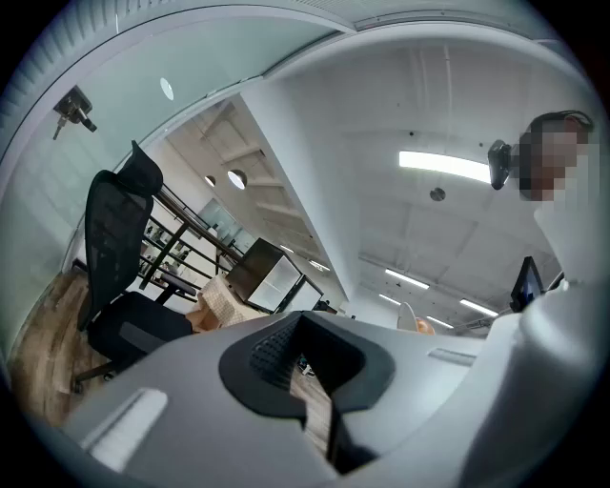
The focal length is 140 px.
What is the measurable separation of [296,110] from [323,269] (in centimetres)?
671.1

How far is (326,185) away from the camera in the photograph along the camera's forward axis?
8.384ft

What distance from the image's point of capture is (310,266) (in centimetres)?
764.0

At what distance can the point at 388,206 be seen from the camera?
3.127 meters

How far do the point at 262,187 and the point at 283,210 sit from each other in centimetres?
131.0

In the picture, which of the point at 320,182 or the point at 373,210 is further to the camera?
the point at 373,210

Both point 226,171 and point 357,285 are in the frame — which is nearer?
point 226,171

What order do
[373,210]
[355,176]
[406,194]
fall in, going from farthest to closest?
1. [373,210]
2. [355,176]
3. [406,194]

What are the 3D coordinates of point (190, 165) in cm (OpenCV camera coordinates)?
(-474.4, -322.8, 465.9)

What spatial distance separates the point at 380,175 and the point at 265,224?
20.736 feet

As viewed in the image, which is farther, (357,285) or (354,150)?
(357,285)

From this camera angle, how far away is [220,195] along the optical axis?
5.851 meters

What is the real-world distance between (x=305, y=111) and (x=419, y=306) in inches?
321.40

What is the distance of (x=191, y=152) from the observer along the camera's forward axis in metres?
4.410

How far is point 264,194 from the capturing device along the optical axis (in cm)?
612.3

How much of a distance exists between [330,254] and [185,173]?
657.5 centimetres

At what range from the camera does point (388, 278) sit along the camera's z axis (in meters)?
5.391

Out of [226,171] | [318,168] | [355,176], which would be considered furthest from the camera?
[226,171]

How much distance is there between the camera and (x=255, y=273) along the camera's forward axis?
40.96 inches

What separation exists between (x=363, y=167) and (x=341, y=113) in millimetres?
1167

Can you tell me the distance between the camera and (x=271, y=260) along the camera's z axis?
3.483 ft

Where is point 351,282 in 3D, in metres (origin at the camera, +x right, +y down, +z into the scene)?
(1.996, 1.695, 5.761)

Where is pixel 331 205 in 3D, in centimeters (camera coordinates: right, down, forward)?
(56.2, -75.9, 286.1)
